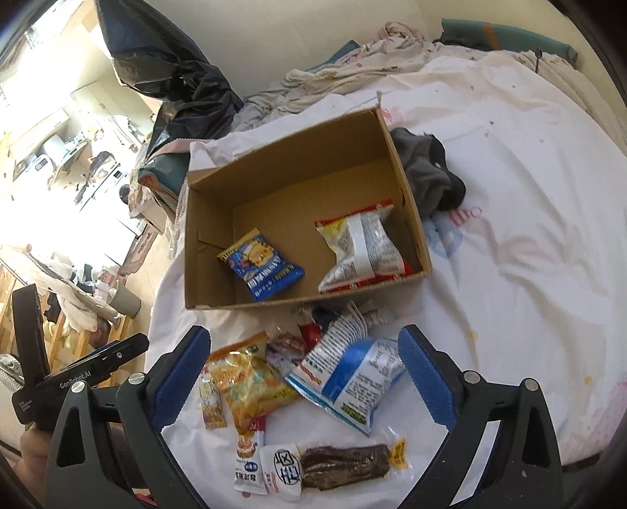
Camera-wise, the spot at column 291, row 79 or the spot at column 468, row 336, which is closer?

Closer: the spot at column 468, row 336

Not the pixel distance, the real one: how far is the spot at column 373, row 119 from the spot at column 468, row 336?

approx 25.1 cm

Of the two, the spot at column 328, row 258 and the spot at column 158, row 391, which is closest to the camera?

The spot at column 158, row 391 is the nearer one.

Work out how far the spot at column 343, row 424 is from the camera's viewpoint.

20.3 cm or so.

